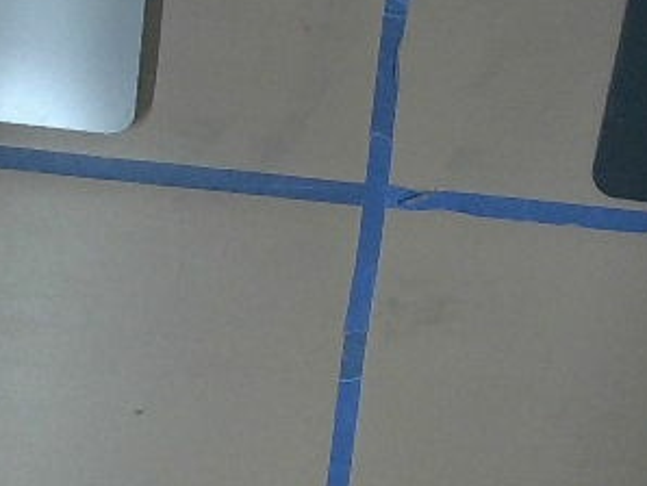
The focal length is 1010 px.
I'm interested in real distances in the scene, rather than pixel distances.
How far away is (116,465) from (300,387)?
0.092 meters

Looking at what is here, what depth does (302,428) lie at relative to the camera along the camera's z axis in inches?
18.22

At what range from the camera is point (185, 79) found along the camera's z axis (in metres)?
0.427

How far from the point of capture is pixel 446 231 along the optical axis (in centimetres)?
44.7

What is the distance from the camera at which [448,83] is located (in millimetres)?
434

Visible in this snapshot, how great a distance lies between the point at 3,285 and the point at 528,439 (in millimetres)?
247

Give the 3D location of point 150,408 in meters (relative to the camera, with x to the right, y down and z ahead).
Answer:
(-0.078, 0.075, 0.457)

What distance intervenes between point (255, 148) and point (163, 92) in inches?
1.81

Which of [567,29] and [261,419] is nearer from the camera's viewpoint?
[567,29]

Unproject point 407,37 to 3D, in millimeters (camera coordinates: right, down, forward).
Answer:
(35, -87, 429)

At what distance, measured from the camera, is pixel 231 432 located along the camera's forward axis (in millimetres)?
461

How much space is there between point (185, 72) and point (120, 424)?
0.162 m

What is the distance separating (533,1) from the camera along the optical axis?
429 mm

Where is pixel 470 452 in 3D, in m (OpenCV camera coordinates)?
(0.067, 0.096, 0.469)

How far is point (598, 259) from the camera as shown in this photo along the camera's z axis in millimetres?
453

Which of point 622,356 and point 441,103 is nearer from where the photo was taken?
point 441,103

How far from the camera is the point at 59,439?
18.03 inches

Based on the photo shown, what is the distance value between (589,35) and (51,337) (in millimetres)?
269

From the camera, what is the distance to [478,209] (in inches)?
17.56

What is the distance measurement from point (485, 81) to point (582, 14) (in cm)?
4.9

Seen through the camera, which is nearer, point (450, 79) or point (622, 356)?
point (450, 79)
